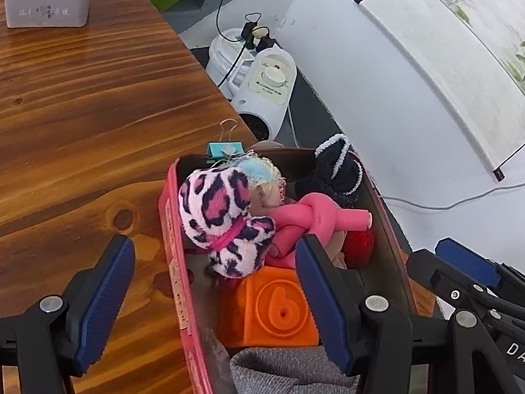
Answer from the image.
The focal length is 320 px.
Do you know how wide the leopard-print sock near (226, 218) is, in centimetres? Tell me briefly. Around 4.2 centimeters across.
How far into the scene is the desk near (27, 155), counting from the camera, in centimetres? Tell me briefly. Around 24.6 centimeters.
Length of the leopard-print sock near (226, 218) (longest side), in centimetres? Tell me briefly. I'd guess 6.6 centimeters.
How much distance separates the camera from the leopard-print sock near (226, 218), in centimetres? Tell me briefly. That's 17.0 centimeters.
